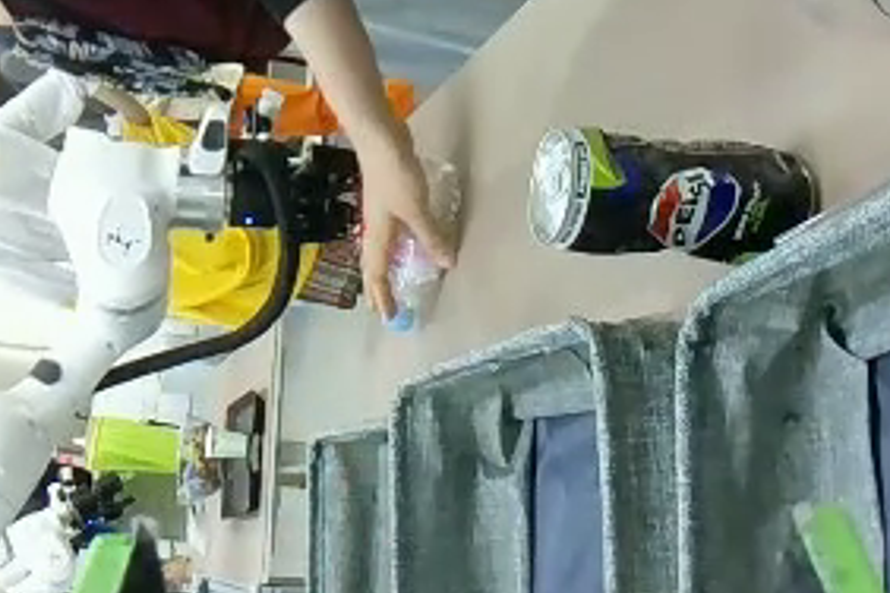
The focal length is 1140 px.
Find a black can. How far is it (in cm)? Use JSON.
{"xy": [610, 193], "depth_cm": 49.9}
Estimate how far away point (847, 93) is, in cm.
52.1
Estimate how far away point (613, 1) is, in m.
0.77
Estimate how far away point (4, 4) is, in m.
2.03
